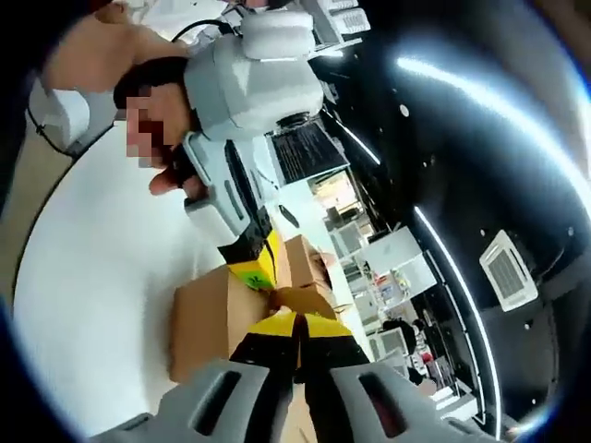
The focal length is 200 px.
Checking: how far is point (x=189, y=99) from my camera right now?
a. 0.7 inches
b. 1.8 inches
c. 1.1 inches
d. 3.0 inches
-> d
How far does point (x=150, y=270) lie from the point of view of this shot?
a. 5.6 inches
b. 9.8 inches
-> a
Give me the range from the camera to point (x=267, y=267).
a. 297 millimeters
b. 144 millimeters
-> b
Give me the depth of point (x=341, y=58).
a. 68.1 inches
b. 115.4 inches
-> b
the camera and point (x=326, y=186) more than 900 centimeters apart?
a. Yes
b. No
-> b
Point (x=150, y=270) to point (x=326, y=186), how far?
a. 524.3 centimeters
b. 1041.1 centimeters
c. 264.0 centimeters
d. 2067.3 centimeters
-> a
